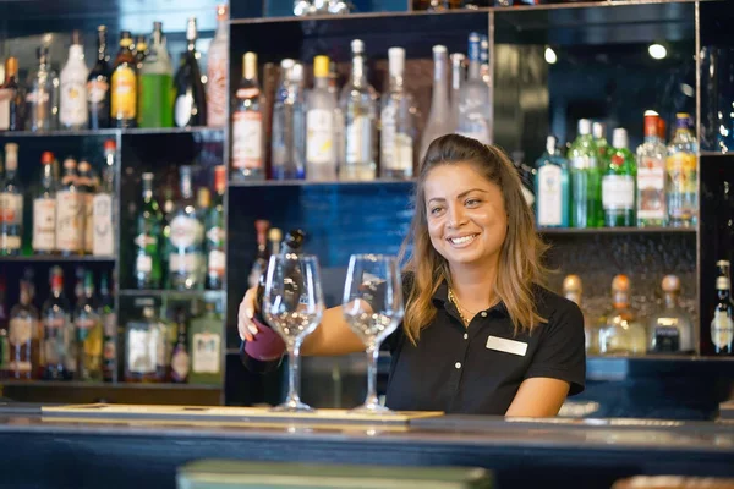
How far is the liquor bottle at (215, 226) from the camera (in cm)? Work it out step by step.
Opposite edges: (216, 165), (215, 289)
Actual size ≈ 35.8 cm
Size in the image = √((216 − 215)² + (289 − 165)²) = 124 px
Focal length ≈ 1210 px
Depth = focal length × actual size ÷ size in the image = 1210 × 35.8 ÷ 124 = 349.3 cm
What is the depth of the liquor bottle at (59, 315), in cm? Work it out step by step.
Opposite edges: (57, 265), (56, 380)
Actual size ≈ 34.2 cm
Size in the image = √((57 − 56)² + (380 − 265)²) = 115 px
Depth = focal length × actual size ÷ size in the image = 1210 × 34.2 ÷ 115 = 359.8 cm
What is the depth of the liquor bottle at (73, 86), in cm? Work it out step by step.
Opposite edges: (74, 31), (73, 130)
Actual size ≈ 29.3 cm
Size in the image = √((74 − 73)² + (130 − 31)²) = 99 px
Depth = focal length × actual size ÷ size in the image = 1210 × 29.3 ÷ 99 = 358.1 cm
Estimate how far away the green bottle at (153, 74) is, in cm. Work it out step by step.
Opposite edges: (155, 21), (155, 127)
Actual size ≈ 31.0 cm
Size in the image = 127 − 21 = 106 px
Depth = focal length × actual size ÷ size in the image = 1210 × 31.0 ÷ 106 = 353.9 cm
